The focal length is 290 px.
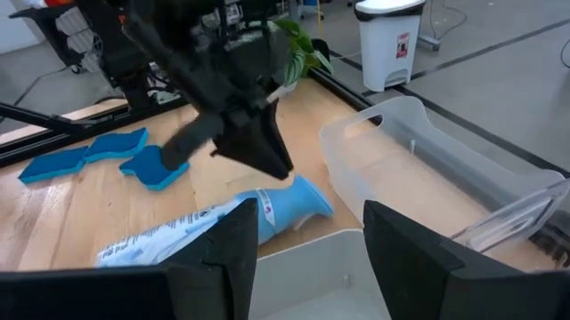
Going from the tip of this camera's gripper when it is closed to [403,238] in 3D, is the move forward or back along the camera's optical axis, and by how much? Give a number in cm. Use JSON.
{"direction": "back", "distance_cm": 3.4}

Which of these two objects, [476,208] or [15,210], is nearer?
[476,208]

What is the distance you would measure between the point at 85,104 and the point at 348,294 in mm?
3479

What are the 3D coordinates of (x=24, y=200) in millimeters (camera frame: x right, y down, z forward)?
(-446, 64, 487)

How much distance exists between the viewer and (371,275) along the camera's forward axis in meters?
0.242

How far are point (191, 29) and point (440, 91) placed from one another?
7.430 feet

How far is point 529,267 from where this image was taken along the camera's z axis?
25.7cm

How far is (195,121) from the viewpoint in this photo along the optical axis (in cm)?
21.9

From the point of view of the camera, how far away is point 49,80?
12.549 feet

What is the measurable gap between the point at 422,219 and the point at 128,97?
601mm

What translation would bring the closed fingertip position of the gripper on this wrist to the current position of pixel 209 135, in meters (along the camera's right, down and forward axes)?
(-0.069, -0.039, 0.109)

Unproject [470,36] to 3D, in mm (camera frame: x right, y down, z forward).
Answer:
(1757, -1215, 2734)

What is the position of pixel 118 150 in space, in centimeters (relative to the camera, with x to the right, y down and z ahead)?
(-31.1, -2.3, 53.2)

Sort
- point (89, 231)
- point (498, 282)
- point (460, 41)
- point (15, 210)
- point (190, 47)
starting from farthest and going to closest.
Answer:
point (460, 41) → point (15, 210) → point (89, 231) → point (190, 47) → point (498, 282)

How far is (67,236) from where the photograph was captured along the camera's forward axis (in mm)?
401

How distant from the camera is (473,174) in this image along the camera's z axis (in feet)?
1.036

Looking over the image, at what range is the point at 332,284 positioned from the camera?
0.263 meters

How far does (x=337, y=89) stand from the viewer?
0.555m

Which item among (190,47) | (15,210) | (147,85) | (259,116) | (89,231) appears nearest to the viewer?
(190,47)

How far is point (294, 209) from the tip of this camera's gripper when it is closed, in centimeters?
21.1

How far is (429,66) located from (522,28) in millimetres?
1090

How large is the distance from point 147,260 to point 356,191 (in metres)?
0.221

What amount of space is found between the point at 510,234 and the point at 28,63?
5.688 m

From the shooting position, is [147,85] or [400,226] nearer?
[400,226]

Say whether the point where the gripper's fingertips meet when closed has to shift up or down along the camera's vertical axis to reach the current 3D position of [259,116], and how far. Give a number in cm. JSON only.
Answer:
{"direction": "up", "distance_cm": 6.5}

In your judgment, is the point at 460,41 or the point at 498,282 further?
the point at 460,41

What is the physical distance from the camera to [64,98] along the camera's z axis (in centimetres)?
318.5
